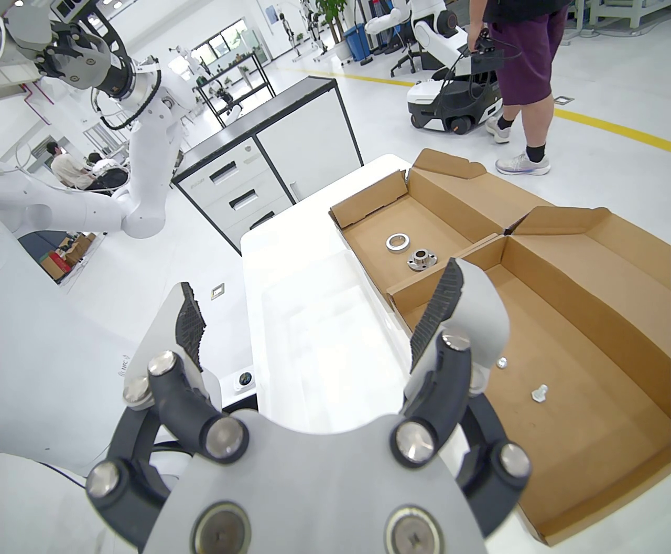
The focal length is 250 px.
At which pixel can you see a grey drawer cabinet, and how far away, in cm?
(273, 172), 106.3 cm

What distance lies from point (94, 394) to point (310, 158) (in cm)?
100.5

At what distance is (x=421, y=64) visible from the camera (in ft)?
10.089

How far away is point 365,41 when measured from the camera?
4228 millimetres

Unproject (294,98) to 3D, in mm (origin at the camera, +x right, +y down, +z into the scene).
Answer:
(-113, -661, 974)

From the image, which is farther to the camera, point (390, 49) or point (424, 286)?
point (390, 49)

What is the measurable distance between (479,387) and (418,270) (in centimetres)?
44.0

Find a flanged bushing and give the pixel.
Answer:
(419, 260)

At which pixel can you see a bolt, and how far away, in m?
[540,393], 0.300 m

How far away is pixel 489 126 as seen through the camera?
5.518ft

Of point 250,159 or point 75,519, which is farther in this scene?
point 75,519

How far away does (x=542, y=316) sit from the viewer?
0.357 meters

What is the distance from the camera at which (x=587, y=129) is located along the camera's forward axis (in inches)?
55.80

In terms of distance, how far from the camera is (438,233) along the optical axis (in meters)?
0.537

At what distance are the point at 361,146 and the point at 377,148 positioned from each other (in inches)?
8.23

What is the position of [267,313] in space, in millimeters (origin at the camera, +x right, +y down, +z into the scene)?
(-111, 88, 493)

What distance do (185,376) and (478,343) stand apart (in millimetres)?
90

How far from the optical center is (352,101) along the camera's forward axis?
337.8 cm

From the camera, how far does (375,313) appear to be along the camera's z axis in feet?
1.553

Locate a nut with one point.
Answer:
(501, 362)

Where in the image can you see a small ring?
[397, 241]

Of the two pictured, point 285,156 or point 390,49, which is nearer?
point 285,156
